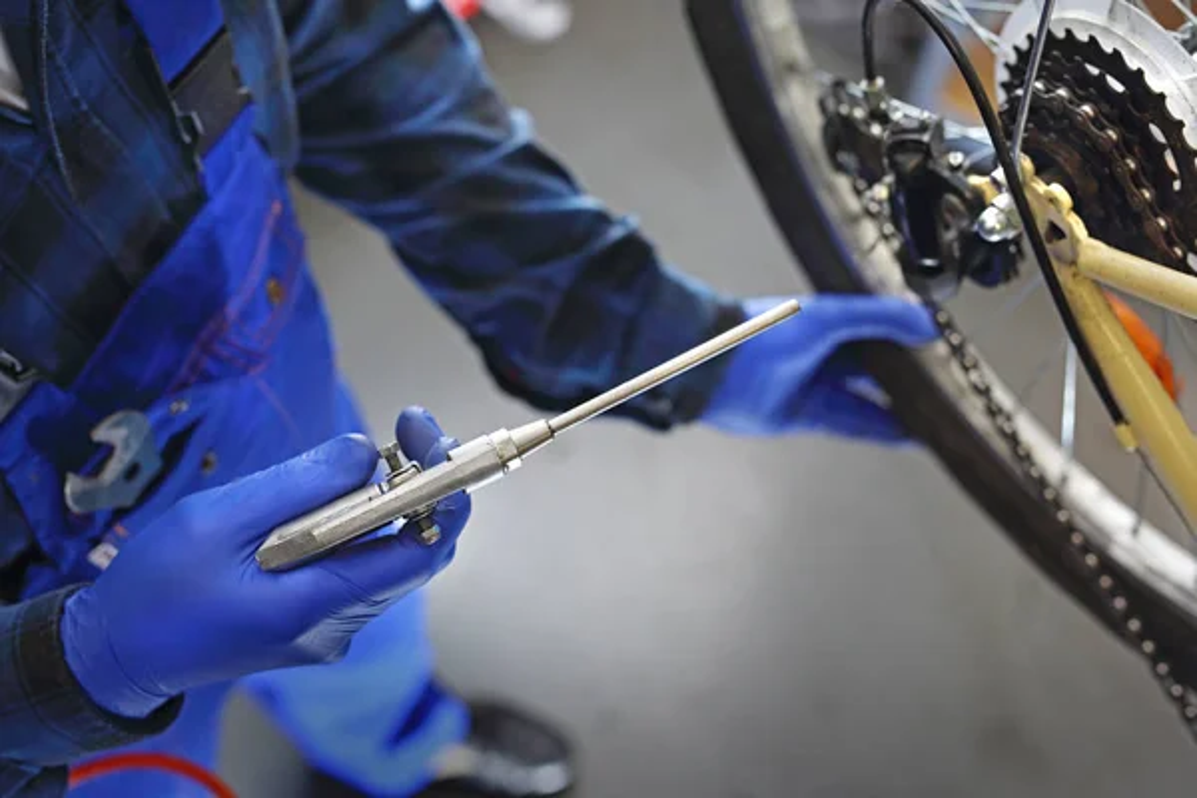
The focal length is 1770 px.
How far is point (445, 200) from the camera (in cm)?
94.6
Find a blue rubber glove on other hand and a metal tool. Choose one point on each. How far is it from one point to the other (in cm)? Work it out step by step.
Blue rubber glove on other hand: at (230, 597), depth ~ 70.9 cm
Metal tool: at (469, 465), depth ~ 65.2 cm
Gap in the image plane ~ 11.4 cm
Depth gap = 70.9 - 65.2 = 5.7 cm
Total distance = sqrt(gap in the image plane**2 + depth gap**2) = sqrt(11.4**2 + 5.7**2) = 12.7 cm
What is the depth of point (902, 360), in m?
0.99
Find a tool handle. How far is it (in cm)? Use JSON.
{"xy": [382, 505], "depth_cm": 65.8}
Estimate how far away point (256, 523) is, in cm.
70.6
